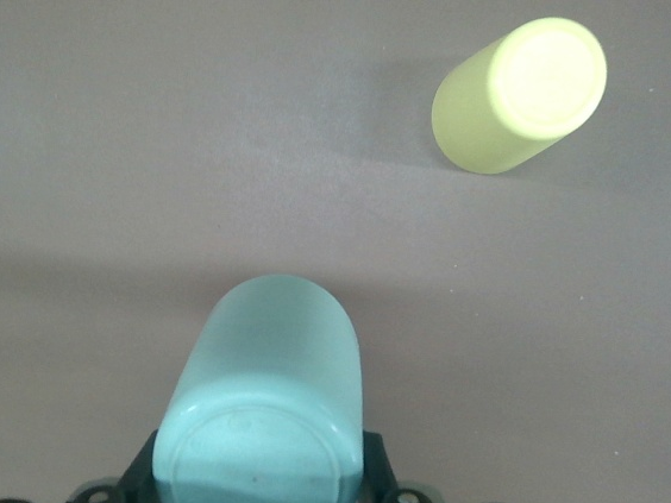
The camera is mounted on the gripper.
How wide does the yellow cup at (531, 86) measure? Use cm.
5.9
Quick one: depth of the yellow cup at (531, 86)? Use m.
0.219
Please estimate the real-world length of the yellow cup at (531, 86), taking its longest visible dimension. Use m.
0.098
